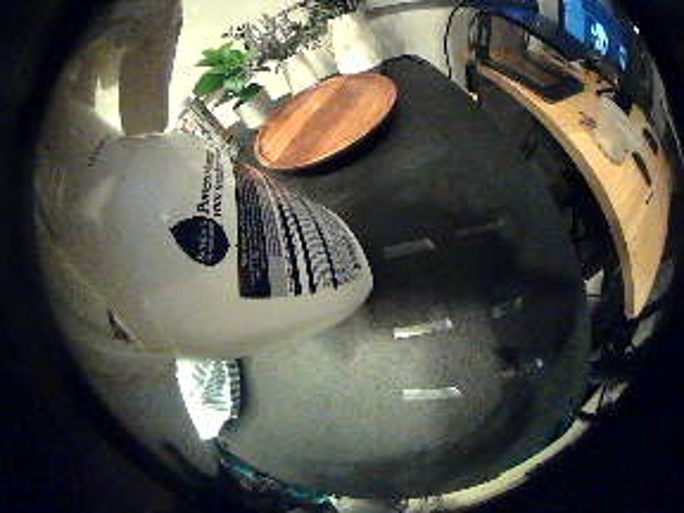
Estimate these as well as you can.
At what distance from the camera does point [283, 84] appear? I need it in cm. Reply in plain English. Relative to the camera, point [283, 84] sits at a depth of 36.4cm.
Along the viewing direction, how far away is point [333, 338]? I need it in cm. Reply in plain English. The camera sees point [333, 338] at a depth of 17.5cm.
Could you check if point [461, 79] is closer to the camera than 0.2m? Nope
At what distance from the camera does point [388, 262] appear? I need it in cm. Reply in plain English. Point [388, 262] appears at a camera distance of 17.1cm.
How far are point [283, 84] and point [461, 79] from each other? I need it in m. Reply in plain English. Point [283, 84] and point [461, 79] are 0.624m apart.
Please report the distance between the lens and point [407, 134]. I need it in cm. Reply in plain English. The distance between the lens and point [407, 134] is 19.6cm.
